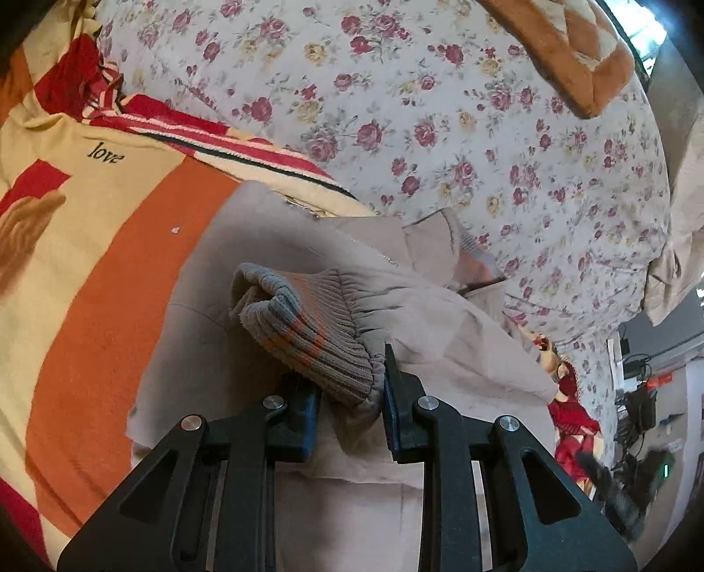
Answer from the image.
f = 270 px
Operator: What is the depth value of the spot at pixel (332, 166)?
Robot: 25.4 centimetres.
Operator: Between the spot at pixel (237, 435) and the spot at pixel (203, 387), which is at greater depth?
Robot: The spot at pixel (203, 387).
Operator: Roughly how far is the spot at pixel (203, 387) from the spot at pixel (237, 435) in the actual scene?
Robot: 5.6 centimetres.
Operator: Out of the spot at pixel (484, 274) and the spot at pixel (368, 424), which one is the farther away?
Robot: The spot at pixel (484, 274).
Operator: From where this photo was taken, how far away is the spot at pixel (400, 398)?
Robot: 8.4 centimetres.
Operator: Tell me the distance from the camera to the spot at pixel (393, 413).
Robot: 7.9 centimetres.
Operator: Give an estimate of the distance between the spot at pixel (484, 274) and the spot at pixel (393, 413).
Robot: 28.3 centimetres.
